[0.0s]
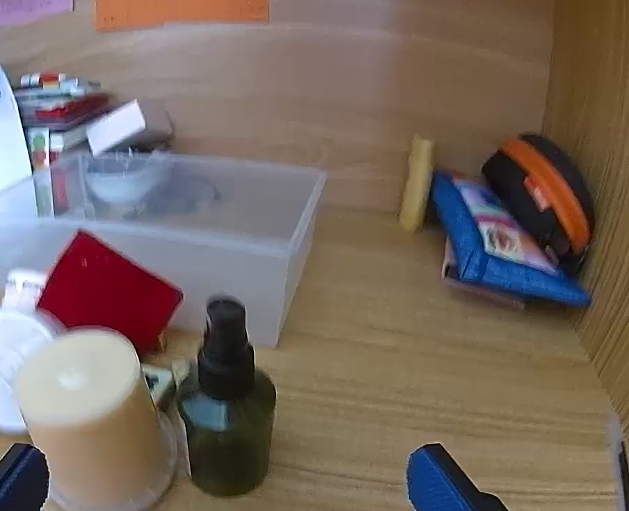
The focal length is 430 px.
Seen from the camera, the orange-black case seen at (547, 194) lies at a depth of 32 cm.
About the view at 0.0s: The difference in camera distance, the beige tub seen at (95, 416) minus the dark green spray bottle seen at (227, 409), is -3 cm.
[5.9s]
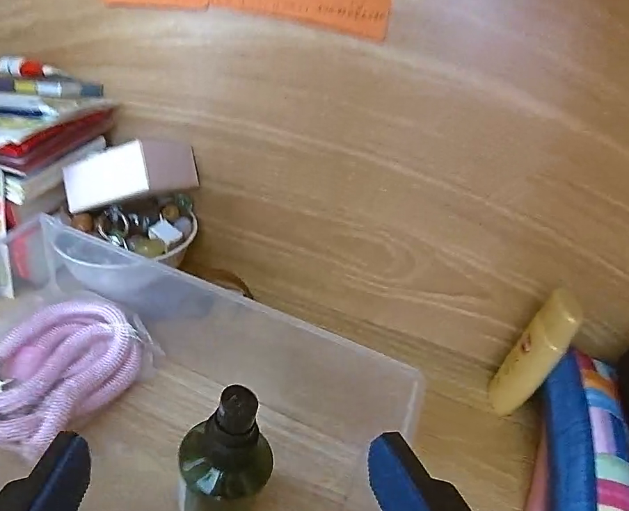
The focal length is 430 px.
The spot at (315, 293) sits 35 cm from the camera.
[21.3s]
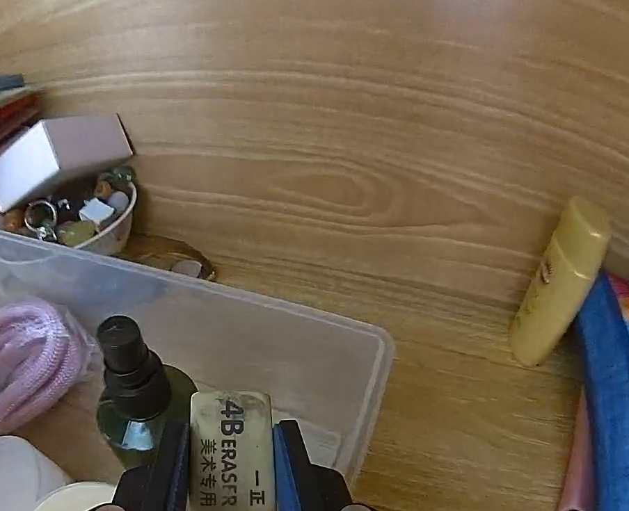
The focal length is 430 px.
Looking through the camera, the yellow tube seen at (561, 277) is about 20 cm away.
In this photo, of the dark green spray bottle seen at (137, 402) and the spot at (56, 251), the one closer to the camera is the dark green spray bottle seen at (137, 402).
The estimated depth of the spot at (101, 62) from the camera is 24 cm.
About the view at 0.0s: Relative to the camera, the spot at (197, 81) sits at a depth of 46 cm.
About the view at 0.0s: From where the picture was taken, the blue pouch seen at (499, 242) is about 33 cm away.
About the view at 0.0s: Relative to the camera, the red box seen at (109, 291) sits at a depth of 23 cm.
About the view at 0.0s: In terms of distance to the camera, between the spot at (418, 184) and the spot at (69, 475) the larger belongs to the spot at (418, 184).
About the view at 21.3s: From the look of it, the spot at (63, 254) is 18 cm from the camera.
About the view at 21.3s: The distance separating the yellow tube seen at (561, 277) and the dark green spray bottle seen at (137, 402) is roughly 21 cm.
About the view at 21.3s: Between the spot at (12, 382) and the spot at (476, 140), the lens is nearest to the spot at (12, 382).
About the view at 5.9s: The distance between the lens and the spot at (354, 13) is 24 cm.
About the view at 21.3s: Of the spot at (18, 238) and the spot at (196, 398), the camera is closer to the spot at (196, 398).
